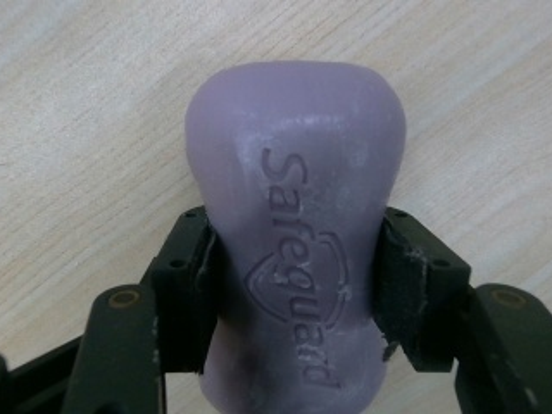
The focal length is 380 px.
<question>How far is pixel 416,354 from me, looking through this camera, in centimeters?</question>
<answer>around 7.5 centimeters</answer>
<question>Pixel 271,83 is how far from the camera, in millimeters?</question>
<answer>around 75 millimeters</answer>
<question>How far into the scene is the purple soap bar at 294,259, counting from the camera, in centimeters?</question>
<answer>around 7.8 centimeters</answer>
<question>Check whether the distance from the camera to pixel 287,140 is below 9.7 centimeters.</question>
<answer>yes</answer>
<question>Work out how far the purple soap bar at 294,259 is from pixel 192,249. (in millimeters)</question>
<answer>around 21 millimeters</answer>
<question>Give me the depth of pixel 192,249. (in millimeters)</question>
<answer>around 76 millimeters</answer>
